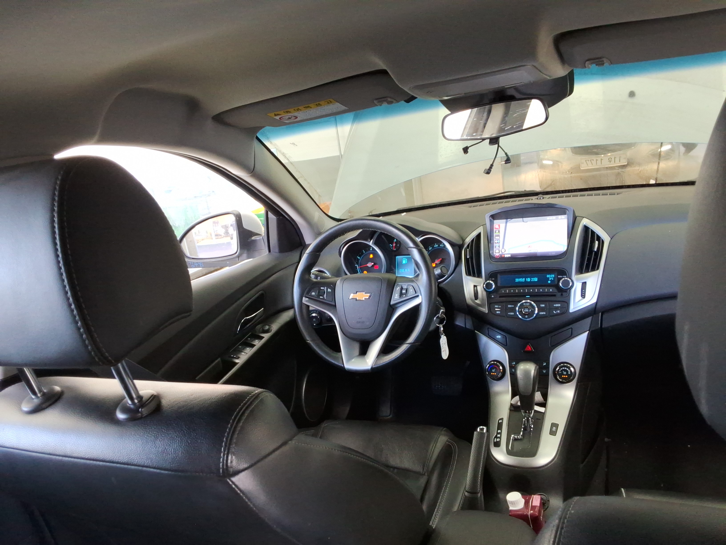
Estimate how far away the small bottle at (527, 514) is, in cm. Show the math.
Endpoints: (537, 494), (537, 533)
Real size ≈ 7.9 cm
Size in the image = 533 - 494 = 39 px
Focal length ≈ 590 px
Distance from the camera = focal length * real size / size in the image = 590 * 7.9 / 39 = 119.5 cm
